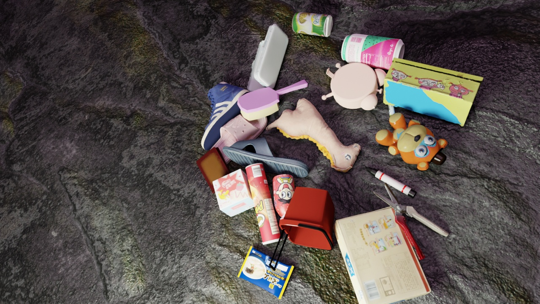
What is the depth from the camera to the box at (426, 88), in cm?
100.3
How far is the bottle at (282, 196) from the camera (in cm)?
105.5
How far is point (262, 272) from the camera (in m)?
1.00
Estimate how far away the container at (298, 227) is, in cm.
95.7
